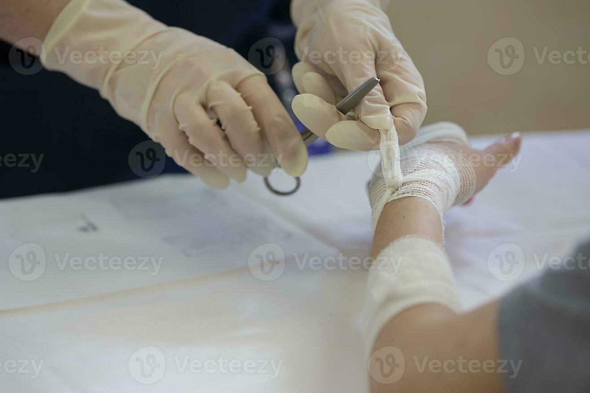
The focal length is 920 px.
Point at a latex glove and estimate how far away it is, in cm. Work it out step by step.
Position in the image: (176, 88)
Edge pixels: (61, 14), (303, 169)
Span in pixels = √((303 − 61)² + (169 − 14)²) = 287 px
True span ≈ 19.0 cm
Distance = focal length × true span ÷ span in pixels = 920 × 19.0 ÷ 287 = 60.9 cm
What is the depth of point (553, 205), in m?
0.720
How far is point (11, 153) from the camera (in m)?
0.754
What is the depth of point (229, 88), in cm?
58.6
